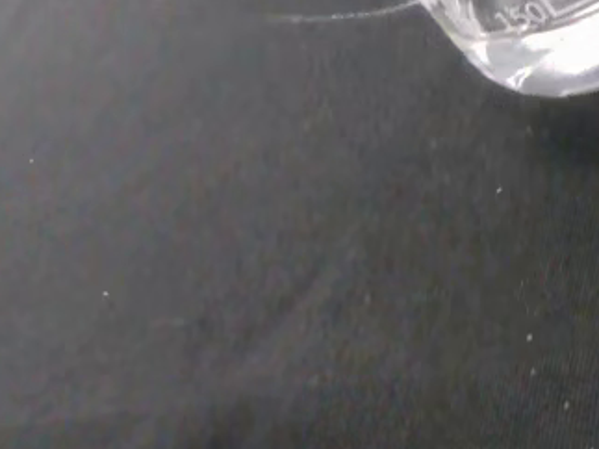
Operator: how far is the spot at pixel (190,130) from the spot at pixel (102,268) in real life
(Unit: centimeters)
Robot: roughly 4.0 cm
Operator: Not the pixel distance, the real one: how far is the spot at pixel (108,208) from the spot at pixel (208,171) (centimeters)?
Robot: roughly 3.6 cm
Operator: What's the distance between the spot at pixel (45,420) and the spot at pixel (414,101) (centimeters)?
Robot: roughly 9.7 cm
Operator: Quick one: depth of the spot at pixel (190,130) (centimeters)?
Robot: roughly 26.9 cm
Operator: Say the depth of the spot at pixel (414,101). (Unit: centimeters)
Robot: roughly 21.2 cm
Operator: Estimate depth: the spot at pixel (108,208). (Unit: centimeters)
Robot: roughly 27.2 cm
